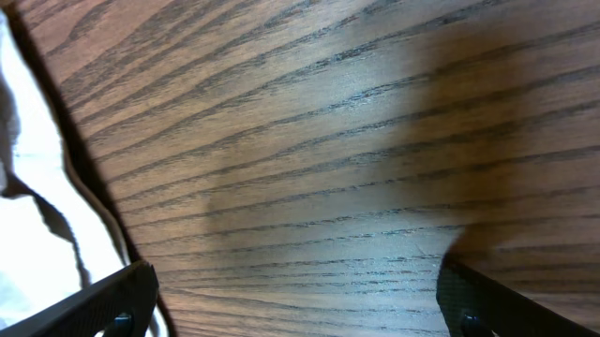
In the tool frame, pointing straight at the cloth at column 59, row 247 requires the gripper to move down.
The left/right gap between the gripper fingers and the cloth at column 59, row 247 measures 12.7 cm left.
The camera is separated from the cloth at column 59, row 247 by 16.0 cm.
